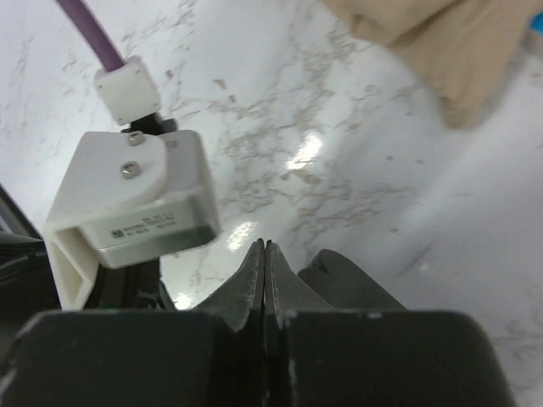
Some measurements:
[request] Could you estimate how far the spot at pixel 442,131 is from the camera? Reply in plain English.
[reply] Around 0.256 m.
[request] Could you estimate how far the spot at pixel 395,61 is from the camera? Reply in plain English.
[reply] Around 0.265 m.
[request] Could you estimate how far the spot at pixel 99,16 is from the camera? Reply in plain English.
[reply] Around 0.371 m.
